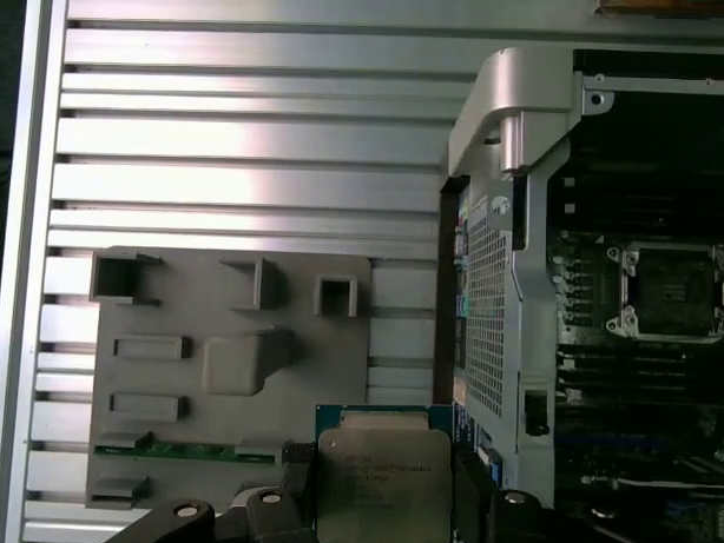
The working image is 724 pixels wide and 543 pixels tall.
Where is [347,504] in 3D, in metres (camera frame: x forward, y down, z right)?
(0.147, 0.074, -0.005)

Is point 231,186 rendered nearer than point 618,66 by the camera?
No

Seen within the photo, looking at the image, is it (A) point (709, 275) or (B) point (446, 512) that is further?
(A) point (709, 275)

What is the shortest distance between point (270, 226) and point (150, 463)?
21.1 centimetres

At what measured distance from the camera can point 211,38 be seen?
15.78 inches

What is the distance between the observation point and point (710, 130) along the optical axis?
27.1 centimetres

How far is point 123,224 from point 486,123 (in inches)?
12.01

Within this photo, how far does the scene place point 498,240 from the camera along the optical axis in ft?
0.829

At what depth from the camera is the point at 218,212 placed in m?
0.388

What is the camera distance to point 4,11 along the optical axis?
1328mm

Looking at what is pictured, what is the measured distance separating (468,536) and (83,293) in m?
0.372

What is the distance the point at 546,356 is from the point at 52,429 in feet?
1.259

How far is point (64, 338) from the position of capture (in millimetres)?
379

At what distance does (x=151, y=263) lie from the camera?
0.372 metres

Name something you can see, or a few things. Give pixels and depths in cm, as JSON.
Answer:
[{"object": "cpu", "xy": [382, 487], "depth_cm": 14.7}]

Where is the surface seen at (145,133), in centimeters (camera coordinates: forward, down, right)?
(39.4, -11.7, -18.4)

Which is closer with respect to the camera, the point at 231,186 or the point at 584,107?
the point at 584,107

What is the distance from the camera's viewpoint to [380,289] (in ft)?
1.249
